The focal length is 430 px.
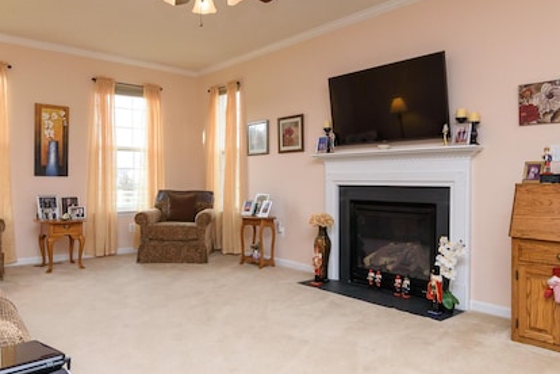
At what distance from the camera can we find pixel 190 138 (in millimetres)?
6663

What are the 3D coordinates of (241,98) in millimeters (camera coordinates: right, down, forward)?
(-528, -1189, 5863)

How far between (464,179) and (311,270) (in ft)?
6.62

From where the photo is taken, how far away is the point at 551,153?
124 inches

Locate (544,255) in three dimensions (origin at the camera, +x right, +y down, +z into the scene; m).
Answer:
(1.65, 0.43, 2.79)

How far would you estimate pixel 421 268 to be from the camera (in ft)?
12.9

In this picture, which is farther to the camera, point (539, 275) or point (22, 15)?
point (22, 15)

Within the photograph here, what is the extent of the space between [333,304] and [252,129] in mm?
2852

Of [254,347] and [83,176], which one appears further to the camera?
[83,176]

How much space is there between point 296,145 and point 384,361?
3.03m

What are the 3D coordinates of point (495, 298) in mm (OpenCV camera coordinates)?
(1683, 878, 3466)

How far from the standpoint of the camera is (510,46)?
3413mm

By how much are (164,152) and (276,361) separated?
14.6 ft

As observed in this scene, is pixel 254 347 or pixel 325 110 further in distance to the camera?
pixel 325 110

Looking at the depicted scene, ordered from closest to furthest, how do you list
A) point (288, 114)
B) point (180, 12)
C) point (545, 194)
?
1. point (545, 194)
2. point (180, 12)
3. point (288, 114)

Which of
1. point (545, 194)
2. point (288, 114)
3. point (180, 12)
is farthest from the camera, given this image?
point (288, 114)

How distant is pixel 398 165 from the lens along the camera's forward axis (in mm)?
4060

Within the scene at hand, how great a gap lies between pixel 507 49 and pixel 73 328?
3.80 meters

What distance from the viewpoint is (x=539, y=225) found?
2.82m

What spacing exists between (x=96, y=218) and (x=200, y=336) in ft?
11.0

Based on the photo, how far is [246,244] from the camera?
19.0 ft

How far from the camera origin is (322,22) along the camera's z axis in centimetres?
464

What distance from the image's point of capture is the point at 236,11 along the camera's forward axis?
4.28 meters
